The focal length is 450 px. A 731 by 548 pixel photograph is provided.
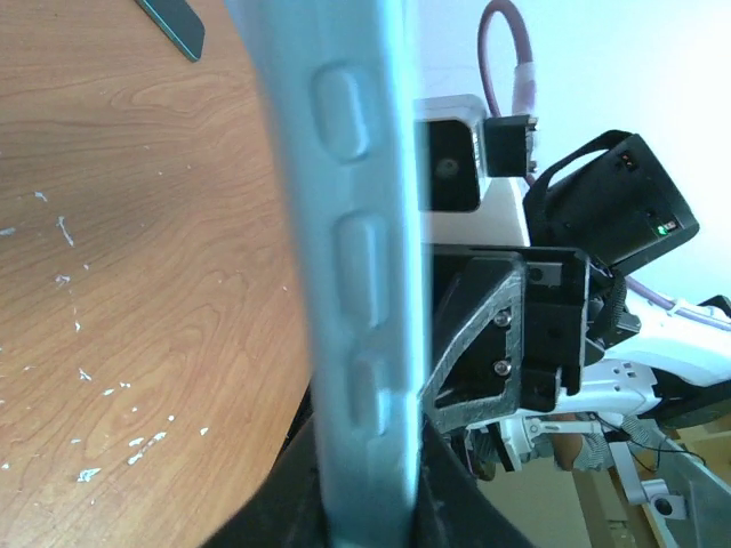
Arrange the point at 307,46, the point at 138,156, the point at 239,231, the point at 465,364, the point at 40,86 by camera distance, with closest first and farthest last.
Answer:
the point at 307,46 < the point at 465,364 < the point at 40,86 < the point at 138,156 < the point at 239,231

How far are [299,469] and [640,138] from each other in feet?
0.763

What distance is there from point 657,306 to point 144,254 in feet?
1.295

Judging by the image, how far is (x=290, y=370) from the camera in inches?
18.08

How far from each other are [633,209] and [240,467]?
0.321 meters

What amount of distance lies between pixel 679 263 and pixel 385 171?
799 millimetres

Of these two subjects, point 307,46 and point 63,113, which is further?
point 63,113

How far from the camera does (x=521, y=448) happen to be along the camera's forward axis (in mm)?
1411

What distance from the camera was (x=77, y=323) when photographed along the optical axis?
26.3 centimetres

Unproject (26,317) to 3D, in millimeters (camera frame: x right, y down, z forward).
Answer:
(-180, 23, 237)

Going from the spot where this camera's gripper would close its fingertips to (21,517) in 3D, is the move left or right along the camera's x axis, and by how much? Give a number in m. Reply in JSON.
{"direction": "left", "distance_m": 0.161}

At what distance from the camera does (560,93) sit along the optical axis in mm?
608

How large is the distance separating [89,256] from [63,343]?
0.061m

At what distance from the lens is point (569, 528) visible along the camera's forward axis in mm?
3166

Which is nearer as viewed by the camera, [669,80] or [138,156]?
[138,156]

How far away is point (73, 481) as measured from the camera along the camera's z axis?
23.3cm

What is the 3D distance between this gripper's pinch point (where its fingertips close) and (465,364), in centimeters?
9.6

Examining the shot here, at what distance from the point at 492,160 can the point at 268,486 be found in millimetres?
153

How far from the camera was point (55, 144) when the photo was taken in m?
0.287

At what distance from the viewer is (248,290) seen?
435 millimetres

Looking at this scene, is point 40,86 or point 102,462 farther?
point 40,86

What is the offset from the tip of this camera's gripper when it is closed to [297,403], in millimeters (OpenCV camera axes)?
(-66, 95, 356)

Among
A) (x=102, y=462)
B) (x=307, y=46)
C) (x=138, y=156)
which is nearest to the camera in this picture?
(x=307, y=46)

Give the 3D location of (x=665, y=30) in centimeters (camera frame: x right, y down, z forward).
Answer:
(38.2, -30.9, 55.7)

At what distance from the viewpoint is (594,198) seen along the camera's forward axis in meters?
0.229

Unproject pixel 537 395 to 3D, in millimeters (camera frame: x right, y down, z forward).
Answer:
(74, 51, 187)

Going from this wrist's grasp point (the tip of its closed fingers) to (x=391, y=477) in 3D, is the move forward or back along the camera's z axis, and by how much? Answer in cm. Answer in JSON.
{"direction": "back", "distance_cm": 3.5}
